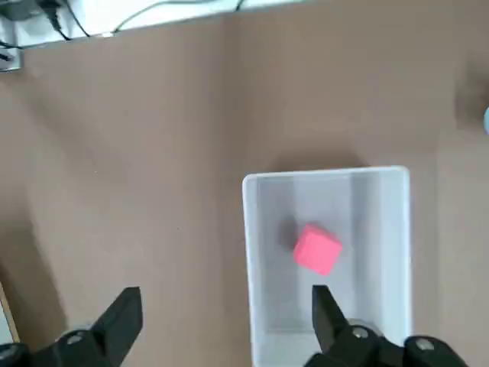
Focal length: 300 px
Prompt: you're the gripper. is the box at x=252, y=229 less than 20 inches from your fingertips?
Response: Yes.

Prompt: what's the side-to-side gap from the fingers to the bag at x=316, y=248
Response: Approximately 4.9 inches to the right.

Prompt: What's the along-axis gap between the gripper tips and the bag at x=316, y=248?
Response: Roughly 12.6 inches ahead of the tips.

